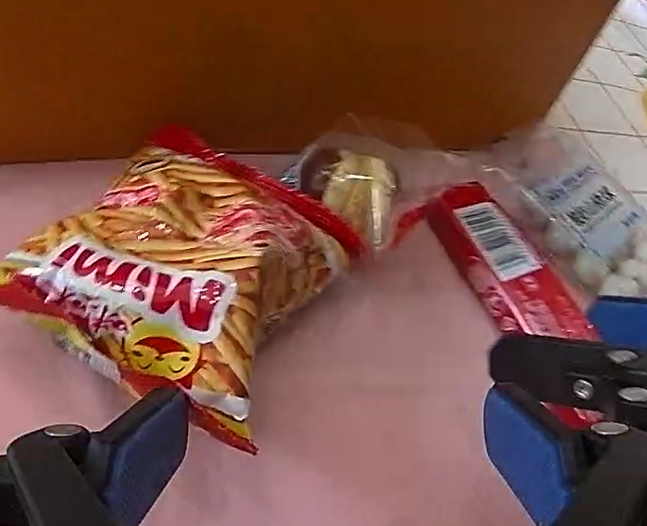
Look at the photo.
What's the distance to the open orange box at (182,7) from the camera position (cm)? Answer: 19.7 cm.
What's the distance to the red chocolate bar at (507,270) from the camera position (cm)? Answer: 24.5 cm.
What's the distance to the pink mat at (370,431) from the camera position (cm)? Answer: 20.4 cm.
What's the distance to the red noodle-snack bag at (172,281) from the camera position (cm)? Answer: 16.8 cm.
